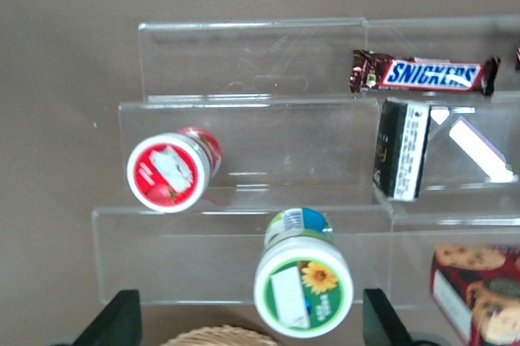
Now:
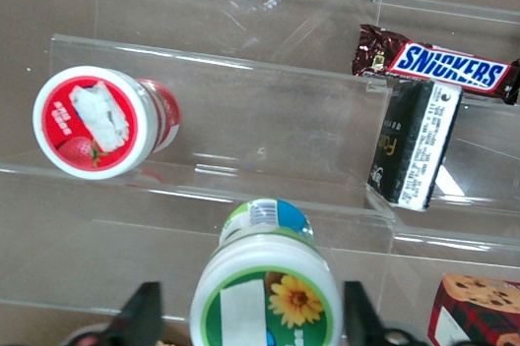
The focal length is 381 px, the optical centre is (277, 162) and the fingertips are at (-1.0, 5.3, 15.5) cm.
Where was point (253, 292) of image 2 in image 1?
[291, 275]
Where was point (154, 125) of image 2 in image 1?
[207, 168]
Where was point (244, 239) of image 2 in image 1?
[282, 241]
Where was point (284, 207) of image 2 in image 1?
[307, 213]
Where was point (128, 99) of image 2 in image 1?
[189, 155]
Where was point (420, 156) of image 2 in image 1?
[405, 160]
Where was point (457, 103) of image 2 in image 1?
[428, 117]
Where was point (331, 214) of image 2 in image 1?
[344, 213]
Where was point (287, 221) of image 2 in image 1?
[310, 224]
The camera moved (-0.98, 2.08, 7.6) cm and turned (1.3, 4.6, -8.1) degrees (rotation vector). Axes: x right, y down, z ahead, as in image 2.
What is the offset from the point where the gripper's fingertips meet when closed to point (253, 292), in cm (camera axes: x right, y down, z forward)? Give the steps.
Same point in image 1: (291, 275)
Lens distortion: small
Without the rotation = (291, 275) rotated by (-1.3, -4.6, 8.1) degrees = (244, 283)
Disparity in x = 244 - 253 = -9 px, too small to triangulate
Depth by eye ~ 13.0 cm
Right of the camera = (x - centre x) * depth / focal length = (253 - 277) * 13.0 / 381 = -0.8 cm
Down from the camera = (y - centre y) * depth / focal length = (292 - 162) * 13.0 / 381 = 4.4 cm
From the fingertips = (right, down, depth) - fingertips = (-0.8, 4.4, 13.0) - (-1.0, 5.3, 15.5) = (0.2, -0.9, -2.5) cm
Between the fingers? maybe
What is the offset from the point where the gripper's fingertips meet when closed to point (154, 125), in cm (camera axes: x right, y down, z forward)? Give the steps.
Same point in image 1: (207, 168)
Lens distortion: small
Without the rotation = (207, 168) rotated by (-1.3, -4.6, 8.1) degrees = (174, 165)
Disparity in y = 165 - 125 = 40 px
Pixels from centre = 165 - 162 = 3 px
Depth = (focal length * move down - pixels from centre * move ahead) / disparity = (381 * 2.08 - 3 * 7.6) / 40 = (792.48 - 22.8) / 40 = 769.68 / 40 = 19.2 cm
Right of the camera = (x - centre x) * depth / focal length = (154 - 277) * 19.2 / 381 = -6.2 cm
Down from the camera = (y - centre y) * depth / focal length = (125 - 162) * 19.2 / 381 = -1.9 cm
From the fingertips = (right, down, depth) - fingertips = (-6.2, -1.9, 19.2) - (-1.0, 5.3, 15.5) = (-5.2, -7.2, 3.7) cm
Between the fingers? no
